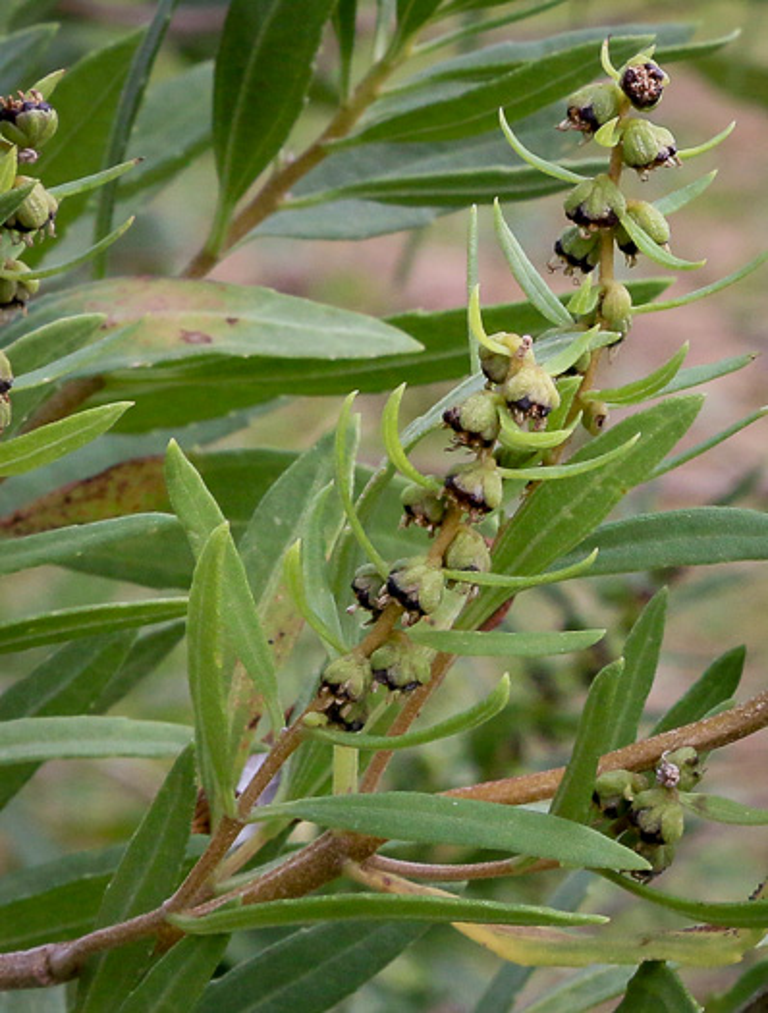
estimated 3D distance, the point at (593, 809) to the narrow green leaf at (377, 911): 24 mm
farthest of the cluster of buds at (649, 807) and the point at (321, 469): The point at (321, 469)
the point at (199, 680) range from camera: 203 mm
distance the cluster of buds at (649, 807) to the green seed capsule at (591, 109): 64 mm
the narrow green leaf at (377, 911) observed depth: 198 mm
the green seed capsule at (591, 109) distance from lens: 206 mm
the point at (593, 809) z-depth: 209 mm
